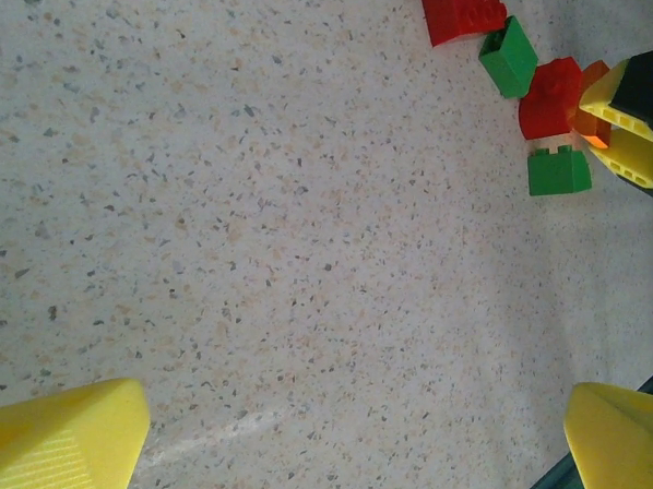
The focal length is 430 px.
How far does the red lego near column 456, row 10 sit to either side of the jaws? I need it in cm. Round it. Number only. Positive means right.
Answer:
5
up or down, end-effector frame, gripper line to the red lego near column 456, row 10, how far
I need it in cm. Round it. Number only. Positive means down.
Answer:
-8
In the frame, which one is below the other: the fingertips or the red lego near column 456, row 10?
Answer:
The fingertips
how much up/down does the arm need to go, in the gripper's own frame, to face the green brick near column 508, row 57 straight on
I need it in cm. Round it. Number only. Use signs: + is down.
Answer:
-6
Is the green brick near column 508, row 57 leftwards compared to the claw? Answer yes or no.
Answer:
No
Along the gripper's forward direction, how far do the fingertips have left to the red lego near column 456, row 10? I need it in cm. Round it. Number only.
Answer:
19
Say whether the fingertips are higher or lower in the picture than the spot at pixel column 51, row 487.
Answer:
Higher
